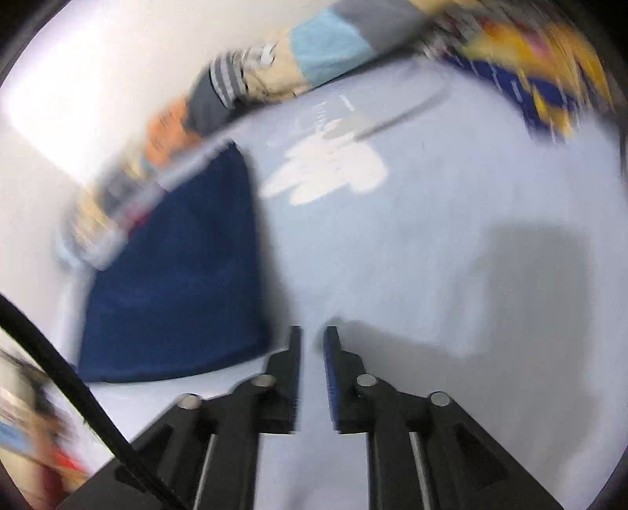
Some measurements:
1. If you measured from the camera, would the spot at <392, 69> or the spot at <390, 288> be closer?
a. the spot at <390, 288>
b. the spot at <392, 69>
a
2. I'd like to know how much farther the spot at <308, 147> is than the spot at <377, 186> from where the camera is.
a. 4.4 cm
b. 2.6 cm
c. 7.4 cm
c
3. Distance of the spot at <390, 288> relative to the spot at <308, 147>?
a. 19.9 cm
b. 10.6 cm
a
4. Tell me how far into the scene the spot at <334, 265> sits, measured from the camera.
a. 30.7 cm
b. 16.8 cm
b
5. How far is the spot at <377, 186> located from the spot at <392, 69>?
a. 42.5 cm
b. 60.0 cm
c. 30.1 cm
c
